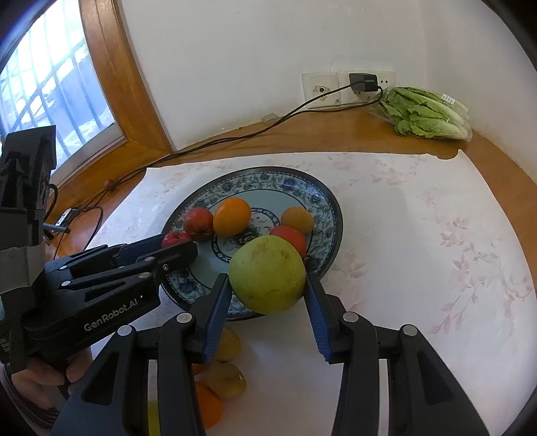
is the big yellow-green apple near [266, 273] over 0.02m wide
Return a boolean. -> True
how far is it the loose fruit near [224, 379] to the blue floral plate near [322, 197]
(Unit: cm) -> About 16.9cm
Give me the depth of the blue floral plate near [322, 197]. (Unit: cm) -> About 19.1cm
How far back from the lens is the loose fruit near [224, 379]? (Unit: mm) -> About 96mm
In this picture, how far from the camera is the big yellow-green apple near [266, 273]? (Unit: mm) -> About 100mm
